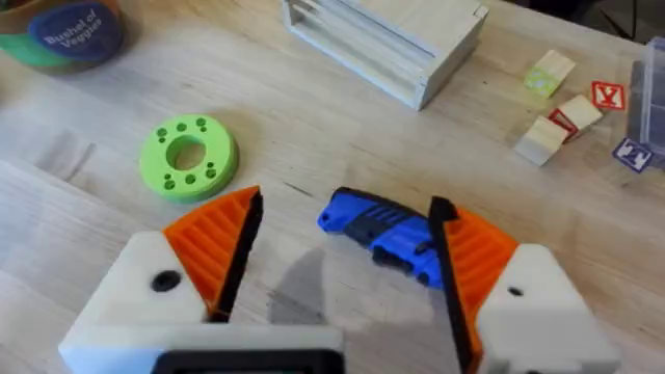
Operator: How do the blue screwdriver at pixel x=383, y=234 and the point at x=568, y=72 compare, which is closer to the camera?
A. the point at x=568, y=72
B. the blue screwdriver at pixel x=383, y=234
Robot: B
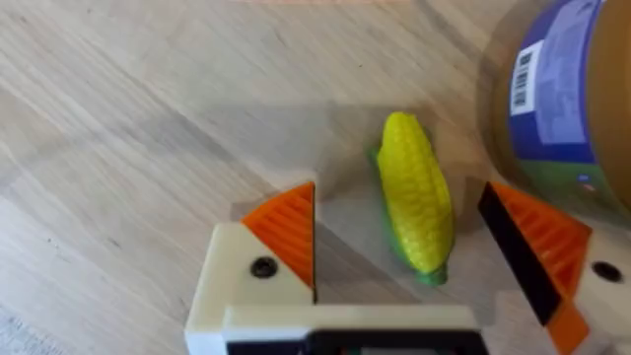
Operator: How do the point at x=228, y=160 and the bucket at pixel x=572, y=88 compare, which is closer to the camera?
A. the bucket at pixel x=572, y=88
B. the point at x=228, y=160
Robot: A
